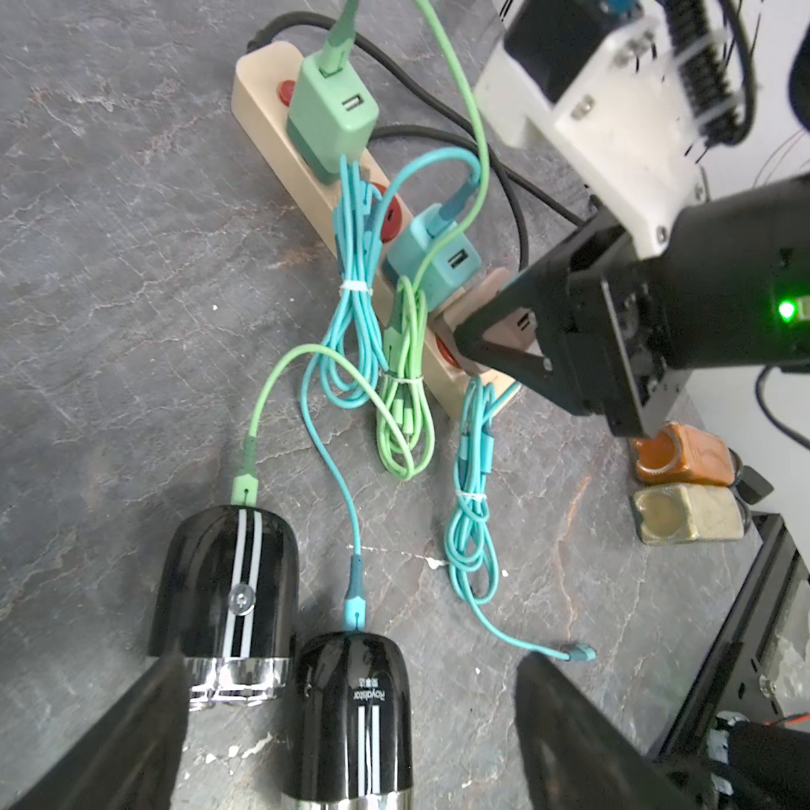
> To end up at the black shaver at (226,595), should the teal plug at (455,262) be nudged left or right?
Left.
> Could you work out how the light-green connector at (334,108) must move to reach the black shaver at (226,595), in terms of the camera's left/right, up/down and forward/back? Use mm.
Left by 39 millimeters, down by 202 millimeters, back by 45 millimeters.
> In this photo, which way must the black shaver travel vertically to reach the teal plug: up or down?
Up.
